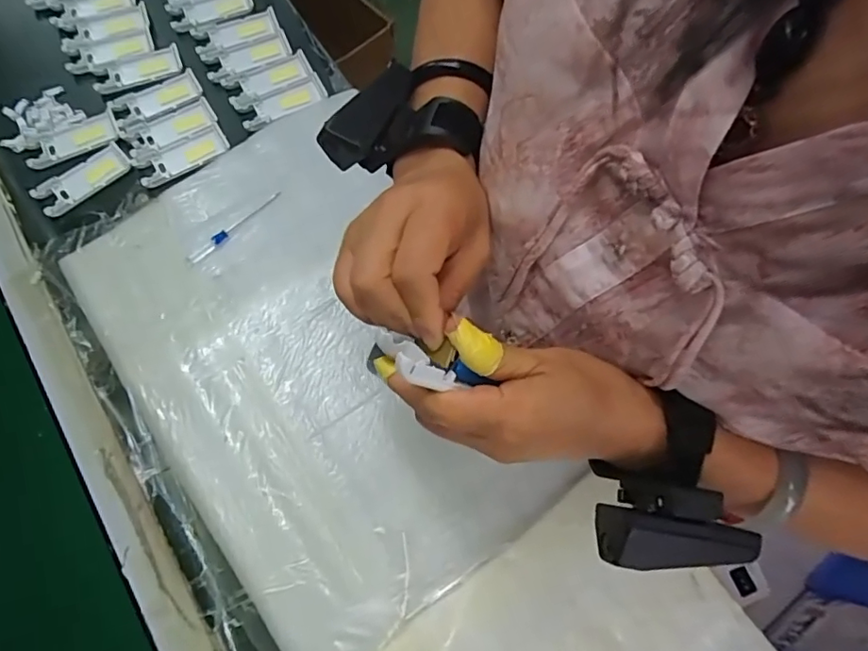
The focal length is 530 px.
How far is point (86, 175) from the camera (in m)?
0.585
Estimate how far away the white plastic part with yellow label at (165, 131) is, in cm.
61.1
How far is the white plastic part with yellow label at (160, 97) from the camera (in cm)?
62.1
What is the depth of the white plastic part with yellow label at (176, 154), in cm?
60.3
